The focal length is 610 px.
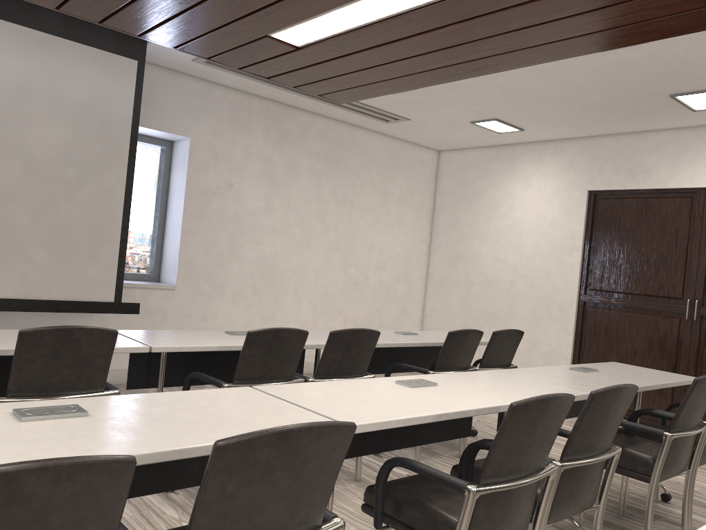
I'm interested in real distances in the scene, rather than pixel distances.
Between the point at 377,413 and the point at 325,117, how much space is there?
5.29m

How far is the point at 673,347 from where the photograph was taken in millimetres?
5903

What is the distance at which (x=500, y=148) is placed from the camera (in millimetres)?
7506

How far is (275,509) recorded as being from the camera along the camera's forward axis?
1.34 meters

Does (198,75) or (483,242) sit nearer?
(198,75)

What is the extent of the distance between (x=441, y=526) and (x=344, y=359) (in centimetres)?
149

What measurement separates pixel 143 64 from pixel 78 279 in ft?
5.81

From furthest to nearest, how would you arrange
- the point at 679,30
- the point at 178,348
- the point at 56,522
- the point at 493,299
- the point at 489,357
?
1. the point at 493,299
2. the point at 489,357
3. the point at 178,348
4. the point at 679,30
5. the point at 56,522

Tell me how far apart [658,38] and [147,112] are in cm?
430

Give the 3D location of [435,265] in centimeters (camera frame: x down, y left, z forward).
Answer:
(0, -110, 815)

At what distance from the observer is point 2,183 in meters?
4.29

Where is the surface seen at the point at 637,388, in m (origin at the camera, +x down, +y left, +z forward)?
(0.49, -1.13, 2.42)

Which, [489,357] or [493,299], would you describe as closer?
[489,357]

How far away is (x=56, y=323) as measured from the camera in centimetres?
518

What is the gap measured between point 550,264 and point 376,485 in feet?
17.2

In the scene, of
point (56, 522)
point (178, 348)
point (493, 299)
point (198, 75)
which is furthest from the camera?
point (493, 299)

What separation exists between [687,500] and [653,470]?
52 cm

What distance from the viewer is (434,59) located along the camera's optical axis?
11.1 feet

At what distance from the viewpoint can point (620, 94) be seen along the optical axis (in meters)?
5.12

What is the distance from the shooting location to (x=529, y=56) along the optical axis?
320 centimetres

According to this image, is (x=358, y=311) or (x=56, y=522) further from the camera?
(x=358, y=311)

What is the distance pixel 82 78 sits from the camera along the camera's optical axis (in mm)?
4586

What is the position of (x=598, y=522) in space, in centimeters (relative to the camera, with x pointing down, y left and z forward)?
(108, -103, 256)
